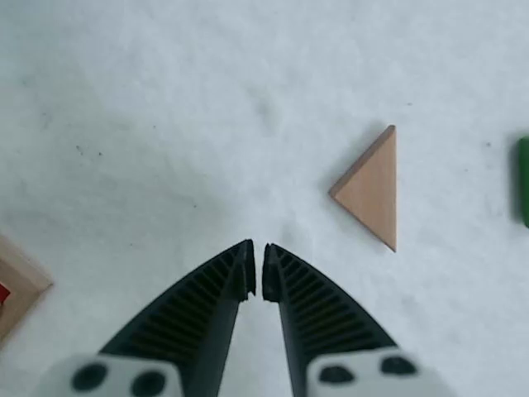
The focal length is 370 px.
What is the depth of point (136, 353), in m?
0.08
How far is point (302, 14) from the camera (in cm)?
13.2
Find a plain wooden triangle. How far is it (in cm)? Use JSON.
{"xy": [372, 189], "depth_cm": 13.9}
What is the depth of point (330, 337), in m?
0.09
